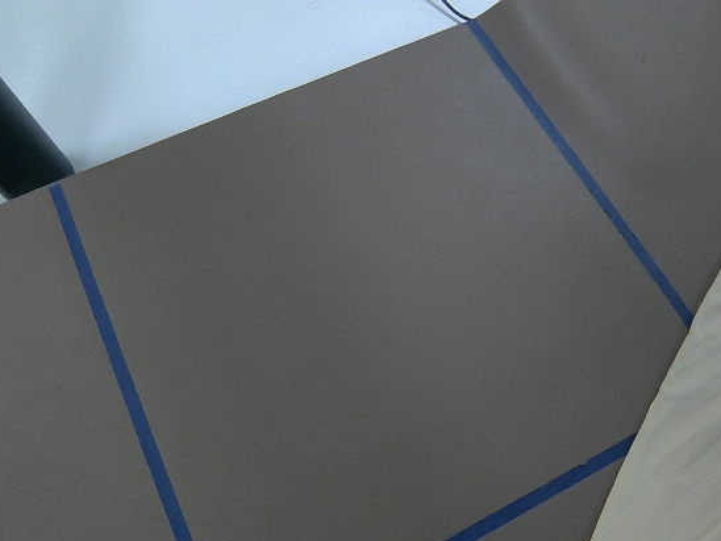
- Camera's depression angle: 65°
